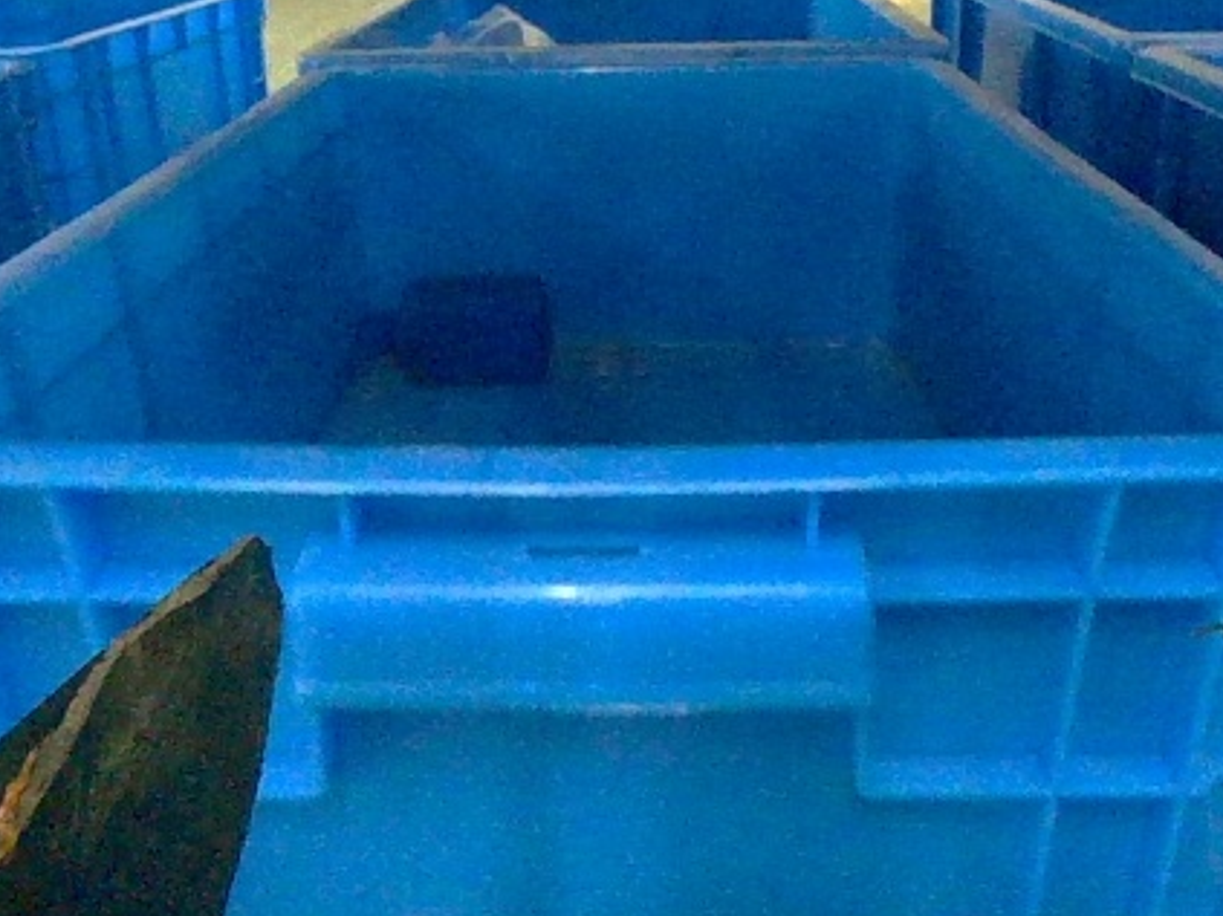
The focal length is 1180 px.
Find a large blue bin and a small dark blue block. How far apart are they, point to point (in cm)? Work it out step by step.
Large blue bin: pixel (779, 645), depth ≈ 20.1 cm
Small dark blue block: pixel (469, 327), depth ≈ 58.7 cm
Offset across the image ≈ 12.4 cm
Depth offset = 58.7 − 20.1 = 38.6 cm
Straight-line distance = √(offset across the image² + depth offset²) = √(12.4² + 38.6²) = 40.5 cm
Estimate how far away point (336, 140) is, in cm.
58.5
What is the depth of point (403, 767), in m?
0.234
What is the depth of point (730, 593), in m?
0.199
